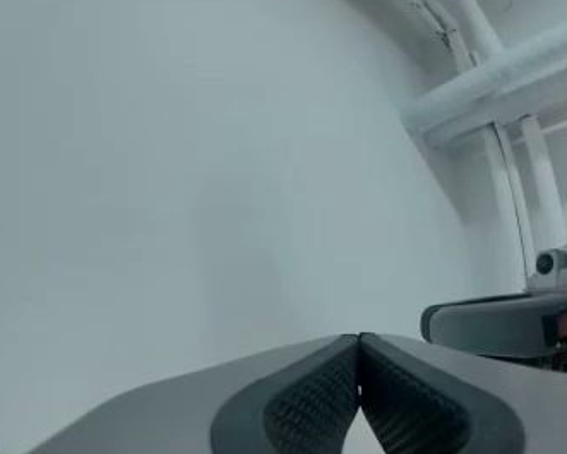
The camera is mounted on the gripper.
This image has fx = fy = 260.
If I'm looking through this camera, how far away is the spot at pixel (435,5)?
Answer: About 1000mm.
Who's farther from the camera here, the spot at pixel (187,40) or the spot at pixel (525,252)?
Answer: The spot at pixel (525,252).
depth from camera for the spot at pixel (143,79)
Answer: About 572mm.
depth from camera for the spot at pixel (468,153)
Answer: About 1256mm.
the spot at pixel (444,192) vs the spot at pixel (362,218), which is further away
Answer: The spot at pixel (444,192).
What distance is there between the spot at pixel (525,252) and the spot at pixel (362,218)?
Answer: About 765mm.
